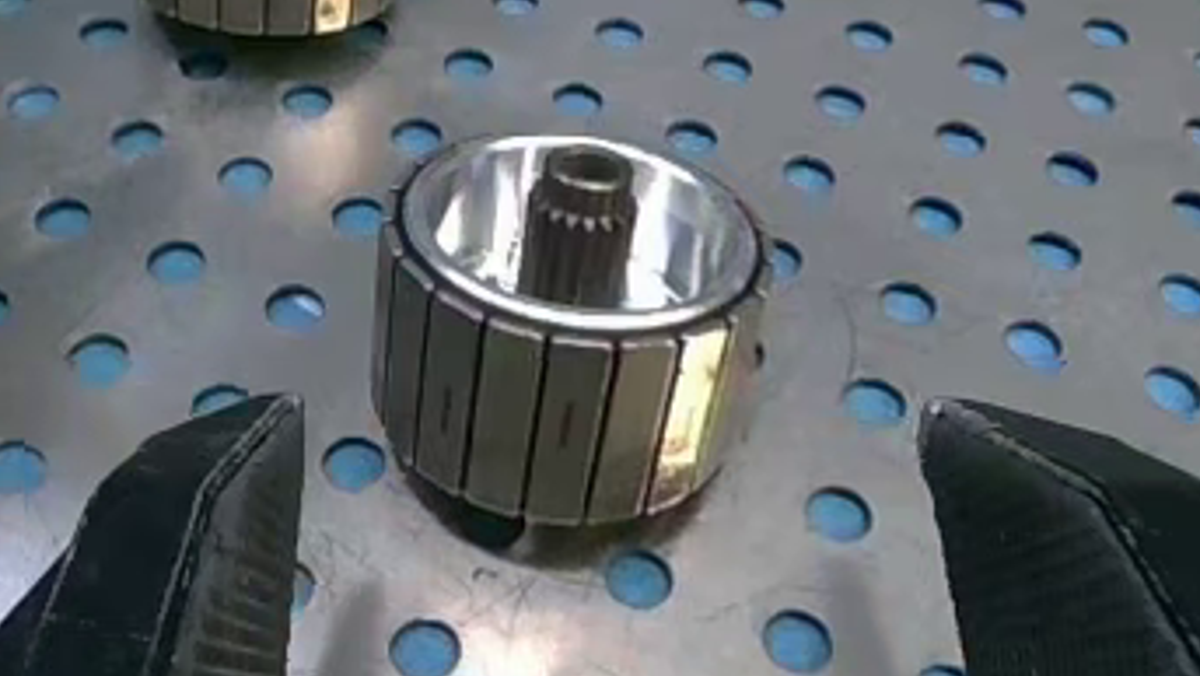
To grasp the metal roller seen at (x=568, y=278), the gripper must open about 3 cm.
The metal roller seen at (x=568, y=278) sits 12 cm from the camera.
